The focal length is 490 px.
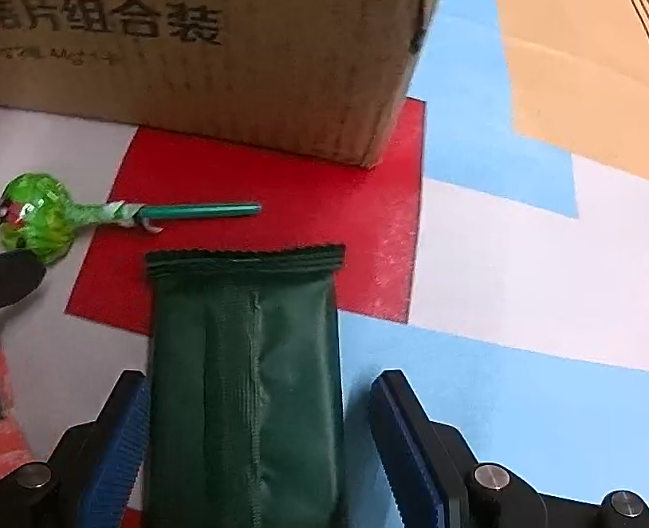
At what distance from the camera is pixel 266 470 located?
0.352 ft

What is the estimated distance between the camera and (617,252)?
157 mm

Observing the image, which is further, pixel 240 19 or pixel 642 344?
pixel 642 344

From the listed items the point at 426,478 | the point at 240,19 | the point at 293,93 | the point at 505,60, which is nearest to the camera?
the point at 426,478

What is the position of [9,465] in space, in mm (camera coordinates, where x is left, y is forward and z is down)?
(76, 96, 51)

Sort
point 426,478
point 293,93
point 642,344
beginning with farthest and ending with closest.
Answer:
point 642,344, point 293,93, point 426,478

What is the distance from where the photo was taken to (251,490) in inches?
4.13

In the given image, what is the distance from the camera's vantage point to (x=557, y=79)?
18.9 centimetres

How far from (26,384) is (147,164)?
0.078 metres

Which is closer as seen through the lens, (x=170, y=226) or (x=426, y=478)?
(x=426, y=478)

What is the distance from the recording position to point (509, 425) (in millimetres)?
130

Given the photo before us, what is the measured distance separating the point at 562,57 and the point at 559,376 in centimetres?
14.8

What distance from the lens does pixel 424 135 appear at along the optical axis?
0.542 ft

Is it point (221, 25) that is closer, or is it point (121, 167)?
point (221, 25)

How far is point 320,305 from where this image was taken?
0.410 feet

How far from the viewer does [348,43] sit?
104 mm

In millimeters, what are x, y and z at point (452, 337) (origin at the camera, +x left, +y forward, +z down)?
(-37, 138, 21)

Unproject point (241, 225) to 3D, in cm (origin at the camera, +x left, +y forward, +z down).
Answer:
(2.5, 14.4, -1.1)

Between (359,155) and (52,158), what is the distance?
0.103 m

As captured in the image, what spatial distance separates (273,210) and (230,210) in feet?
0.044

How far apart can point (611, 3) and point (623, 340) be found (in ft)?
0.689

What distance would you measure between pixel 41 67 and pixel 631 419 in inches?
8.65

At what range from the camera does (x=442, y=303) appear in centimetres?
14.2
